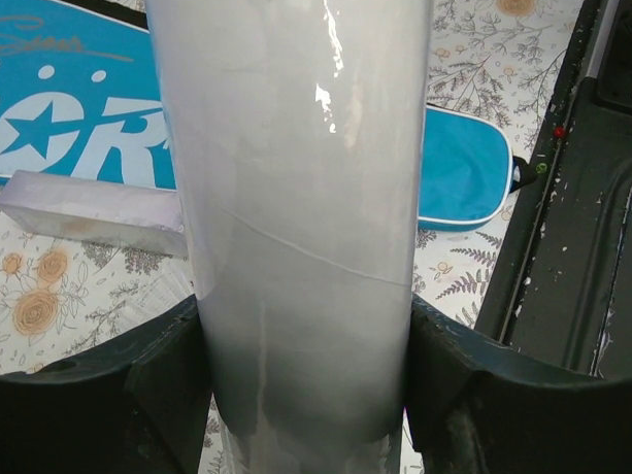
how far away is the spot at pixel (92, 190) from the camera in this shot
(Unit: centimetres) Around 32.3 cm
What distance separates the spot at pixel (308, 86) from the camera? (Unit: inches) Around 2.8 in
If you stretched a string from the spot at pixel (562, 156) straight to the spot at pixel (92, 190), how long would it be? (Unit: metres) Around 0.406 m
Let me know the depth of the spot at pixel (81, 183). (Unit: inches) Around 12.9 in
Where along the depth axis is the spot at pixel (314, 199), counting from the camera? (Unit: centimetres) Around 7.7 cm
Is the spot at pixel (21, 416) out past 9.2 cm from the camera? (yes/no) No
